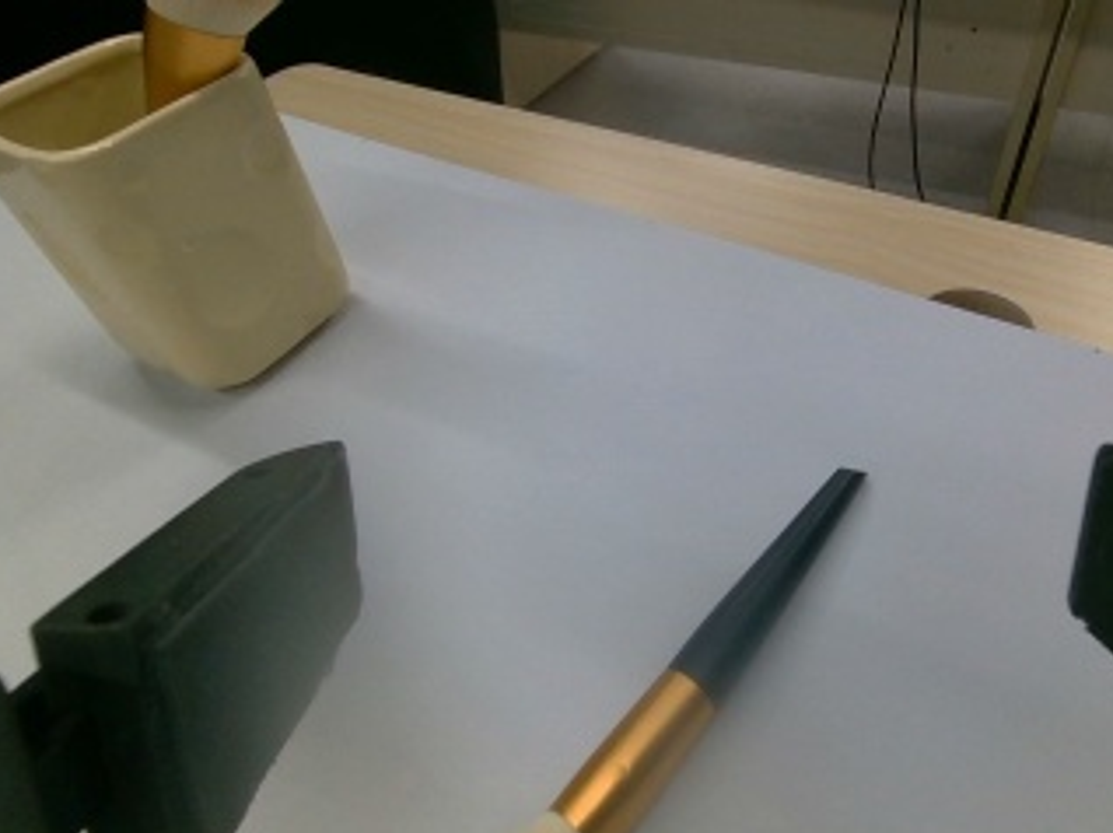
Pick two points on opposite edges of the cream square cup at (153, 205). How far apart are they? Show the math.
Actual size ≈ 10.0 cm
Edges: (64, 276), (274, 112)
Size in pixels = sqrt((274 - 64)^2 + (276 - 112)^2) = 266 px
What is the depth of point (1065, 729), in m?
0.20
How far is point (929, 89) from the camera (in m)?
1.29
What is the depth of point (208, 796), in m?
0.06
